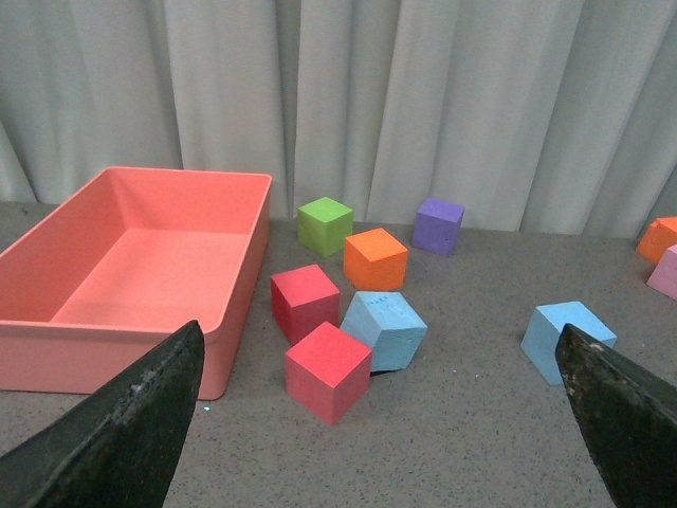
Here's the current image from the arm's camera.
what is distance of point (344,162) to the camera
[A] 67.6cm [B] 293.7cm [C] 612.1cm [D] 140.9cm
[A] 67.6cm
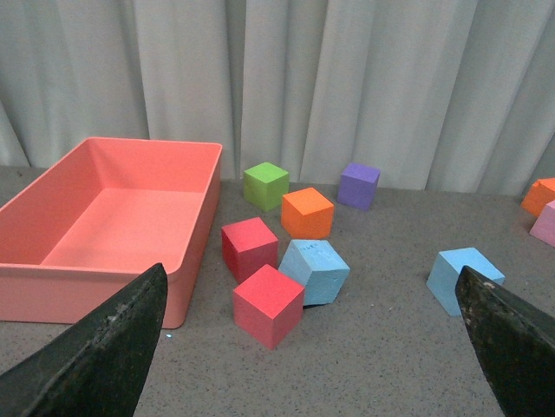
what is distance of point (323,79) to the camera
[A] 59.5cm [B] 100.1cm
[A] 59.5cm
